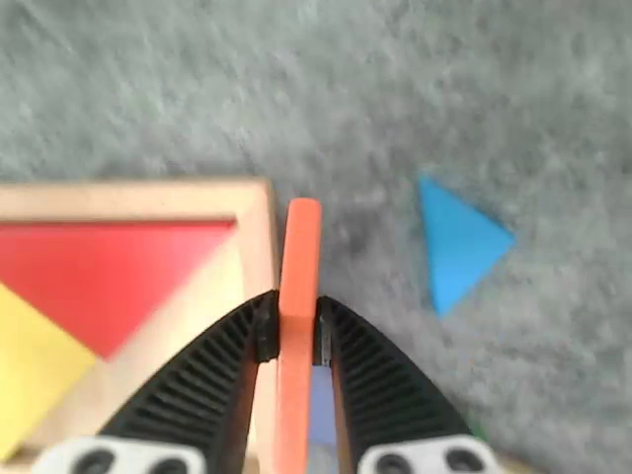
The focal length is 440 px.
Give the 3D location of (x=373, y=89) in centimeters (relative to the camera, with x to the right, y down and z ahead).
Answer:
(1.3, -4.1, 12.5)

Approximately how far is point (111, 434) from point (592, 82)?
0.452 ft

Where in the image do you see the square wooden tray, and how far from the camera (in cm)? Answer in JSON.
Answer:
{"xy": [129, 191], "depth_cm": 13.1}

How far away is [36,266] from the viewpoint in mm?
140

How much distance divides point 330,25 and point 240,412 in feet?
0.326

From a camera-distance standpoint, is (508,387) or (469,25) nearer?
(469,25)

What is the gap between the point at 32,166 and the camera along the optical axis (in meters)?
0.140

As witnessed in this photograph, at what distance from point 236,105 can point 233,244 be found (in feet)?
0.137

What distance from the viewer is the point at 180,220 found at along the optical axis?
13.4 cm

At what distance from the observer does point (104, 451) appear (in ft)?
0.230

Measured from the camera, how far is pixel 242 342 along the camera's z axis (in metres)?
0.101

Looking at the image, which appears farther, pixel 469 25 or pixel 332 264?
pixel 332 264

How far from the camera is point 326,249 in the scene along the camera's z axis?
0.461 ft

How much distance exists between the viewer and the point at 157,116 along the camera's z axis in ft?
0.435

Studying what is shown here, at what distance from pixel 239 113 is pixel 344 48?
35 mm

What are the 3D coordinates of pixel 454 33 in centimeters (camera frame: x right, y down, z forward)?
(3.4, -5.4, 11.9)

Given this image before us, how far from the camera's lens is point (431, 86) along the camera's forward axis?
123 mm
